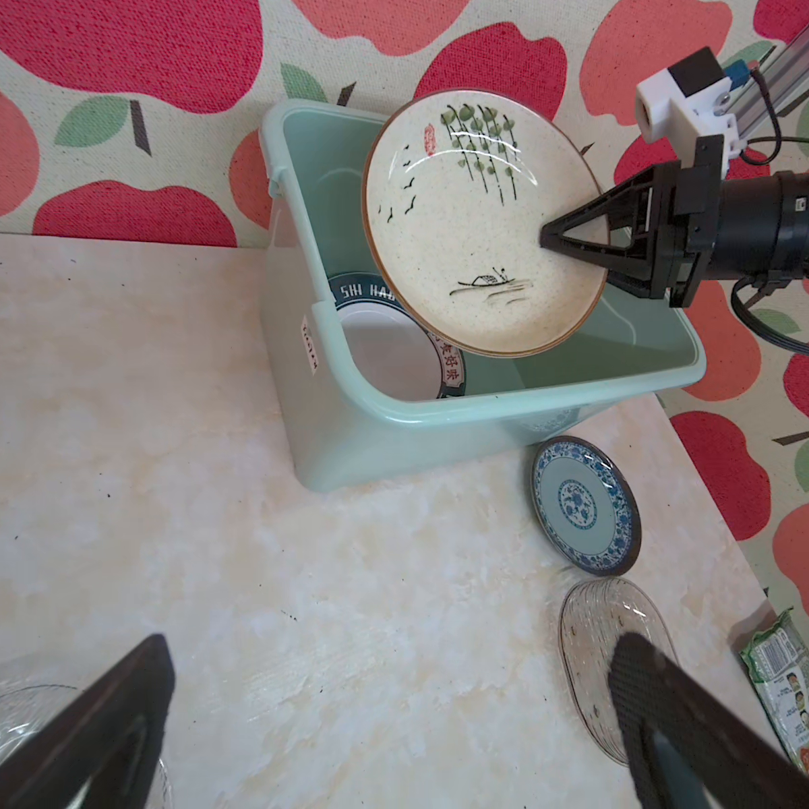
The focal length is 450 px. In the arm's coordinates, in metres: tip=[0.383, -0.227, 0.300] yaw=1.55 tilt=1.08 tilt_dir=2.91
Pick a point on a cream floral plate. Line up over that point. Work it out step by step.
Cream floral plate: pixel (473, 172)
Where the gripper would land: (239, 694)
Gap right in the picture ≈ 0.089 m
Gap up in the picture ≈ 0.297 m
Picture right, in the arm's axes = (cos(yaw), sin(yaw)) = (cos(1.55), sin(1.55)) = (0.021, 1.000)
Picture up, in the arm's axes = (-sin(yaw), cos(yaw)) = (-1.000, 0.021)
Move = gap right × picture right + gap up × picture up = 0.089 × (0.021, 1.000) + 0.297 × (-1.000, 0.021) = (-0.295, 0.095) m
New position = tip + move = (0.383, -0.227) + (-0.295, 0.095) = (0.088, -0.132) m
Length of the move = √((-0.295)² + 0.095²) = 0.310 m
Lined up already (within 0.02 m)? 0.310 ≥ 0.02, so no
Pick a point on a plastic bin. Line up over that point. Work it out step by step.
Plastic bin: pixel (307, 150)
Where the gripper would land: (239, 694)
Gap right in the picture ≈ -0.025 m, after correcting for the viewing angle (in raw pixels, the point is right of the landing spot)
Gap up in the picture ≈ 0.337 m
Picture right, in the arm's axes = (cos(yaw), sin(yaw)) = (cos(1.55), sin(1.55)) = (0.021, 1.000)
Picture up, in the arm's axes = (-sin(yaw), cos(yaw)) = (-1.000, 0.021)
Move = gap right × picture right + gap up × picture up = -0.025 × (0.021, 1.000) + 0.337 × (-1.000, 0.021) = (-0.338, -0.018) m
New position = tip + move = (0.383, -0.227) + (-0.338, -0.018) = (0.045, -0.245) m
Length of the move = √((-0.338)² + (-0.018)²) = 0.338 m
Lined up already (within 0.02 m)? 0.338 ≥ 0.02, so no
